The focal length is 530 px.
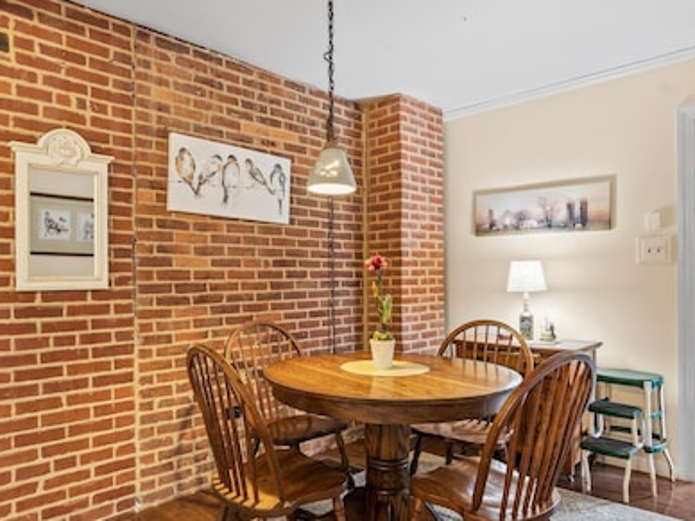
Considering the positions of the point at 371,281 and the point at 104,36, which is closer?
the point at 104,36

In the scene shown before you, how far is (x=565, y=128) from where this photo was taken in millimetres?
3633

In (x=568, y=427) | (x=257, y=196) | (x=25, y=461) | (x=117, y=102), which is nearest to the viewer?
(x=568, y=427)

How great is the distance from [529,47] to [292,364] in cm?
218

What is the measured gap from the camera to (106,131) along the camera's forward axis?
8.25ft

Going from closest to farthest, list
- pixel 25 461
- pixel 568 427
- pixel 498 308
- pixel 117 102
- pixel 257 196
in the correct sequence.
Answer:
pixel 568 427, pixel 25 461, pixel 117 102, pixel 257 196, pixel 498 308

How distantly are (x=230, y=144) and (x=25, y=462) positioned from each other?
6.34 ft

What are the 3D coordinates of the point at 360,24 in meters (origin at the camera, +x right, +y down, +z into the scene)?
(0.06, -1.19, 2.71)

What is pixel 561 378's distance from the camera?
5.47 feet

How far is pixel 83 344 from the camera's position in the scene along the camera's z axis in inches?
93.5

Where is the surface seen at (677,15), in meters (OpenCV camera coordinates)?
(1.62, -1.20, 2.72)

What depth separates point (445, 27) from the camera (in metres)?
2.77

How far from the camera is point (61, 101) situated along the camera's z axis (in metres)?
2.35

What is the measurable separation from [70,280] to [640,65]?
133 inches

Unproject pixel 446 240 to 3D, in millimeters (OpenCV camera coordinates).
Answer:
(774, -149, 4210)

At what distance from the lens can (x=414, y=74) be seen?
3.42 metres

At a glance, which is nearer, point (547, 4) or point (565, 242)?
point (547, 4)

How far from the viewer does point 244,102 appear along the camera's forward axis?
3192mm

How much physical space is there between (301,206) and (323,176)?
1184mm

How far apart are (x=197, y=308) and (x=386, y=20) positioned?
5.90 ft

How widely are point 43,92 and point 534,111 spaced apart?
9.95ft

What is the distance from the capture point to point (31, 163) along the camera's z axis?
87.6 inches
